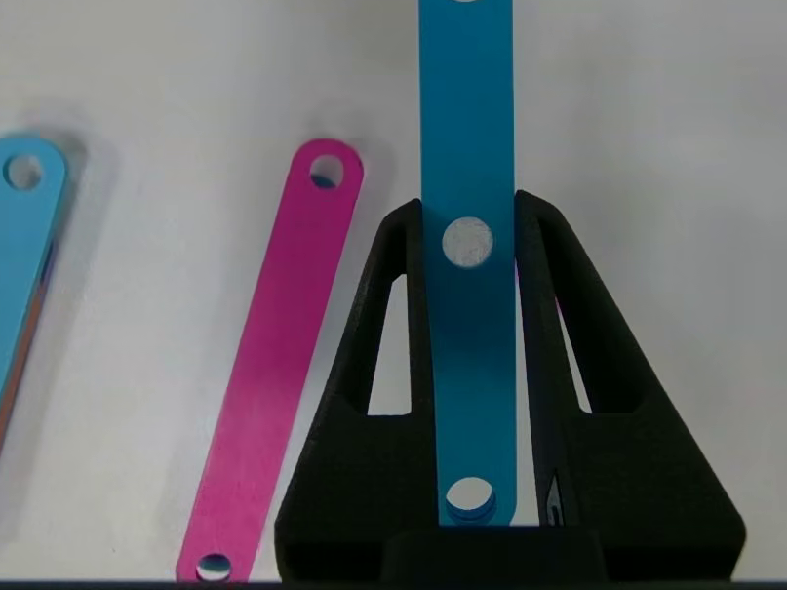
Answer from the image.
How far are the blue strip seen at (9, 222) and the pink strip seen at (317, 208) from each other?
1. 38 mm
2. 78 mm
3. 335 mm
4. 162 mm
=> 2
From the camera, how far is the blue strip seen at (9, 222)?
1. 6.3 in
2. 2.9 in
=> 1
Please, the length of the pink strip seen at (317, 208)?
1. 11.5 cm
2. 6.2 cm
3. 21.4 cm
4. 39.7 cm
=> 1
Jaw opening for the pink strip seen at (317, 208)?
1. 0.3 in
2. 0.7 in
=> 2
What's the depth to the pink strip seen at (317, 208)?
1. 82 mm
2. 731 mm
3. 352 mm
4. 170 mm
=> 4
